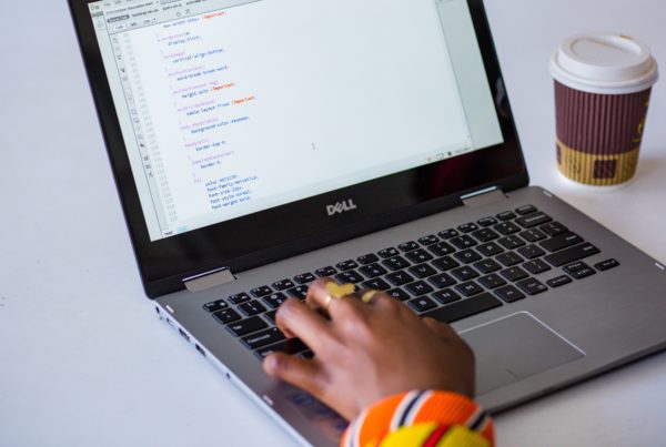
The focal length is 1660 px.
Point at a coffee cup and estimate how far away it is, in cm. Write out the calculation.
Pixel: (601, 105)
Endpoints: (595, 185), (606, 33)
Apparent size = √((606 - 595)² + (185 - 33)²) = 152 px
Real size ≈ 11.5 cm
Depth = focal length · real size / apparent size = 1660 · 11.5 / 152 = 125.6 cm
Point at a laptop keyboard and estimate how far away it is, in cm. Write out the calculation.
Pixel: (430, 275)
Endpoints: (217, 318), (593, 245)
Apparent size = √((593 - 217)² + (318 - 245)²) = 383 px
Real size ≈ 26.5 cm
Depth = focal length · real size / apparent size = 1660 · 26.5 / 383 = 114.9 cm
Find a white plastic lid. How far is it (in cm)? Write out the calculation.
Pixel: (604, 63)
Endpoints: (551, 60), (657, 69)
Apparent size = √((657 - 551)² + (69 - 60)²) = 106 px
Real size ≈ 8.0 cm
Depth = focal length · real size / apparent size = 1660 · 8.0 / 106 = 125.3 cm
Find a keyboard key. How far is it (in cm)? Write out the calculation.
Pixel: (464, 308)
Endpoints: (422, 315), (497, 300)
Apparent size = √((497 - 422)² + (315 - 300)²) = 76 px
Real size ≈ 5.1 cm
Depth = focal length · real size / apparent size = 1660 · 5.1 / 76 = 111.4 cm
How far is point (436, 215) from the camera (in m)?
1.218
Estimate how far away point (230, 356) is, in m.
1.070
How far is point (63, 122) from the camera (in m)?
1.419
